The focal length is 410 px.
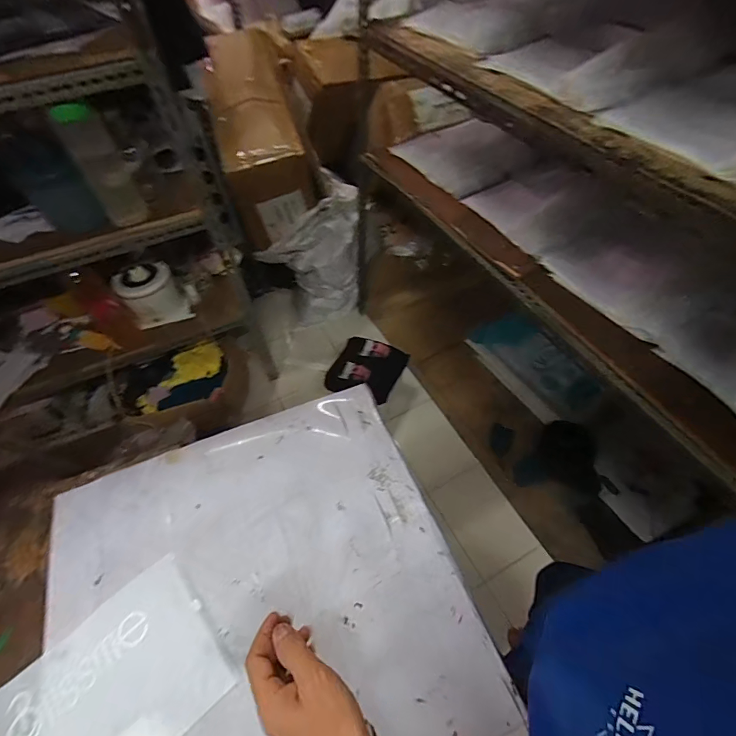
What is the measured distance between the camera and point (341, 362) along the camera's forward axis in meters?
1.510

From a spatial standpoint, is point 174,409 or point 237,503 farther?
point 174,409

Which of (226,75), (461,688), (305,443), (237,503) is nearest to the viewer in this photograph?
(461,688)

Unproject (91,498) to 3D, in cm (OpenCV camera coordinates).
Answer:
(-37.9, 17.8, 55.9)

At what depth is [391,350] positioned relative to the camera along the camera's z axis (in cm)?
148.9

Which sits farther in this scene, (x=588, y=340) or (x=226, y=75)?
(x=226, y=75)

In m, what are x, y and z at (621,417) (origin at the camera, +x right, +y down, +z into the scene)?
(0.866, 0.169, 1.394)

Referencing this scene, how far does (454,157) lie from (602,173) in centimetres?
62.2

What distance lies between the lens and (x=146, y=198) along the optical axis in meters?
1.127

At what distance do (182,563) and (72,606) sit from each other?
0.136m

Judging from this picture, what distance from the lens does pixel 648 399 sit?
765 millimetres

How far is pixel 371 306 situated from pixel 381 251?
1.122 feet

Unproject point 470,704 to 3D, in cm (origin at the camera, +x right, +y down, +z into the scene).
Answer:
(10.2, 33.4, 40.5)

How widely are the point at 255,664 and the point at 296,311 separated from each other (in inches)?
65.22

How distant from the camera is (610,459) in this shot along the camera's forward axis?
4.448 feet

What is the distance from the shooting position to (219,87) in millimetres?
1378

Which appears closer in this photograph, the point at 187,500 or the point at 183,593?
the point at 183,593

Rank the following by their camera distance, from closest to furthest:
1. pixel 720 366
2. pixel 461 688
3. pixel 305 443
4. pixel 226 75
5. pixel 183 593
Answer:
pixel 461 688
pixel 183 593
pixel 305 443
pixel 720 366
pixel 226 75

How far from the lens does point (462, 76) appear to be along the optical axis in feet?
2.958

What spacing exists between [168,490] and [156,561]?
0.296 ft

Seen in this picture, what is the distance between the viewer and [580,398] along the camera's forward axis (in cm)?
144.1

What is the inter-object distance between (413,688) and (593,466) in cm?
117.6

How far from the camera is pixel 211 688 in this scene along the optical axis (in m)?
0.423
